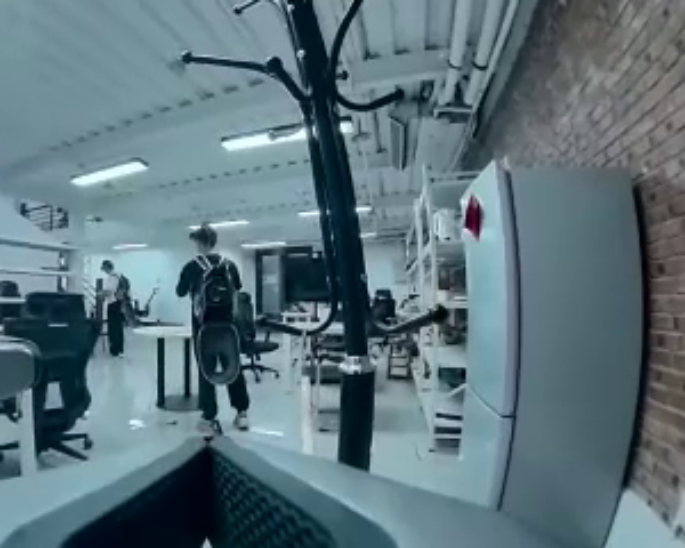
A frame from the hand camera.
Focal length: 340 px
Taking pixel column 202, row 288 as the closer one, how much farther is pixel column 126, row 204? Approx. 1.45 m
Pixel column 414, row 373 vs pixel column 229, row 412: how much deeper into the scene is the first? Approx. 1.56 m
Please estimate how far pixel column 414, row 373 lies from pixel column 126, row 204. Approx. 4.25 m
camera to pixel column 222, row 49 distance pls Approx. 2.13 m
